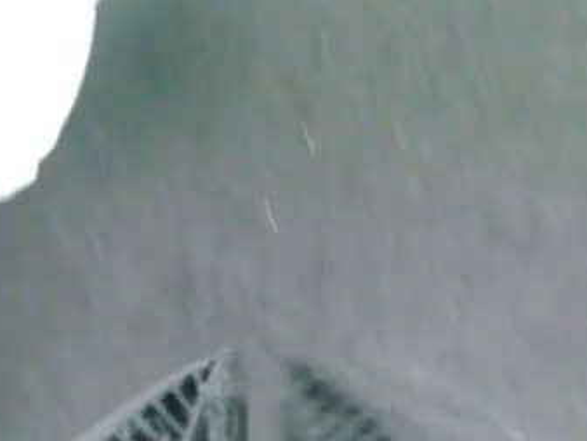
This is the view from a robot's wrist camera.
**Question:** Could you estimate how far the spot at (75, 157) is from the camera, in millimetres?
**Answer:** 214 millimetres

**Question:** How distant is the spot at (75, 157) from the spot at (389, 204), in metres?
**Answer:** 0.087 metres

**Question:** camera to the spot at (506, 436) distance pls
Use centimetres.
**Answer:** 22.0 centimetres

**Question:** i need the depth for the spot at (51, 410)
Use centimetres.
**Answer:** 20.9 centimetres

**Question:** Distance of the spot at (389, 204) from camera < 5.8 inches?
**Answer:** nope

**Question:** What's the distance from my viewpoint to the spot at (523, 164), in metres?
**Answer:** 0.224 metres

